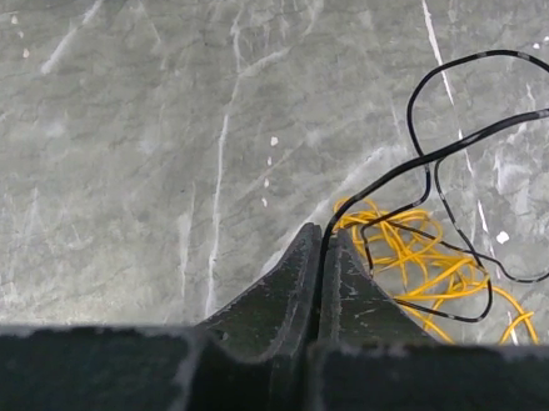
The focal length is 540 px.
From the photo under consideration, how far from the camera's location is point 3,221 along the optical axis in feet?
0.75

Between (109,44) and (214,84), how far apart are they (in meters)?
0.05

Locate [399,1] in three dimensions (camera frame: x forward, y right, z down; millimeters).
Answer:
(286, 69, -113)

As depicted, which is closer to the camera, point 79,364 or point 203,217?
point 79,364

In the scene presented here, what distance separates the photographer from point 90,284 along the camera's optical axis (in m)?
0.23

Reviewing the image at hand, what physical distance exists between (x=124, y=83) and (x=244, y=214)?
79 millimetres

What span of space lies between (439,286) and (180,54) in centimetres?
16.5

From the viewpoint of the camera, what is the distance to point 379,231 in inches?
10.09

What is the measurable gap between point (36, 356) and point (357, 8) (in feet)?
0.90

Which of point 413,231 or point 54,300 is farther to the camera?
point 413,231

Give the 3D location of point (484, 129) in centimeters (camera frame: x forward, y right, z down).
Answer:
(28.0, 11.4, -4.1)

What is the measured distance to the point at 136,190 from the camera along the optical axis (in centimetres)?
24.0

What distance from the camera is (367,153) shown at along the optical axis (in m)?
0.26

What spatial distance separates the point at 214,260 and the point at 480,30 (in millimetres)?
197

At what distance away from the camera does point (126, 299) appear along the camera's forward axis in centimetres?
23.1

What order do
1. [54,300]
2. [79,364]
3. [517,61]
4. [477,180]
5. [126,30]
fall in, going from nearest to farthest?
1. [79,364]
2. [54,300]
3. [126,30]
4. [477,180]
5. [517,61]

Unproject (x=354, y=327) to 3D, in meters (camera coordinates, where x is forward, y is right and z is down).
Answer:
(0.081, 0.012, 0.018)

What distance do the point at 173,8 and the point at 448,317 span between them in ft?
0.65

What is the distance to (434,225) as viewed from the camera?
0.26 meters

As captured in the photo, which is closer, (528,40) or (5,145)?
(5,145)

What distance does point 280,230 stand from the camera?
248 millimetres

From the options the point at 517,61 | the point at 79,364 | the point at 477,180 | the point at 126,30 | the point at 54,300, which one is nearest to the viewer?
the point at 79,364

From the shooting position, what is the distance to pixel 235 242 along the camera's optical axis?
243 mm
